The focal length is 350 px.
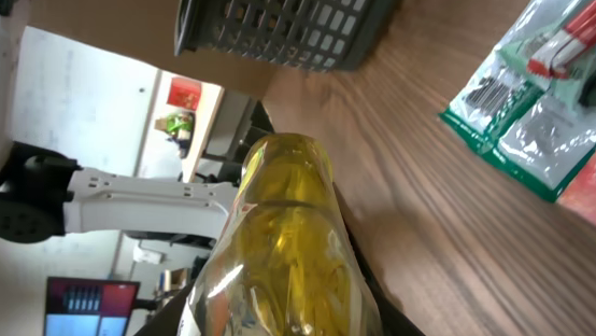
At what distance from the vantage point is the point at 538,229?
289 mm

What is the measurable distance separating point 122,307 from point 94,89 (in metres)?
1.46

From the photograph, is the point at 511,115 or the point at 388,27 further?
the point at 388,27

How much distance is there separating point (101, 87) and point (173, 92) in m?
0.47

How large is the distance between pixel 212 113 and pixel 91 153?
1086 mm

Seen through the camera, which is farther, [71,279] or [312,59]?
[71,279]

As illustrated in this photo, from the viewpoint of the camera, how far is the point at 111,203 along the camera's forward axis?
372 millimetres

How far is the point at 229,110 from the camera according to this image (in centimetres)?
242.4

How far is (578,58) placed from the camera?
0.24m

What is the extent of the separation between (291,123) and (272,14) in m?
0.32

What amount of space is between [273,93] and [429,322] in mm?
678

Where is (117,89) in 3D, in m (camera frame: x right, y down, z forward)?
(-1.204, -0.521, 2.263)

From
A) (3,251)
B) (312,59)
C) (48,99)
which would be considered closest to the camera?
(312,59)

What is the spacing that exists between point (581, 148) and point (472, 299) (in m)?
0.16

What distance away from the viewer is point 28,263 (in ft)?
8.91

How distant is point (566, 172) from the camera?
0.27 metres

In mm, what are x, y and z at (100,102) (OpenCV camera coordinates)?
(-1329, -439, 2273)

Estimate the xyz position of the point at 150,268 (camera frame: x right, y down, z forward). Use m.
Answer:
(-1.310, 0.889, 3.014)

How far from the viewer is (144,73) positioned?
226.2 centimetres

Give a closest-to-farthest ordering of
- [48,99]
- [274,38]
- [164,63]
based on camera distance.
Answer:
[274,38] < [164,63] < [48,99]

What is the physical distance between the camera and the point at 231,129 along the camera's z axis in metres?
2.53

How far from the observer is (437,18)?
1.429 ft

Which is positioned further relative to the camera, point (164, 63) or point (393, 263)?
point (164, 63)
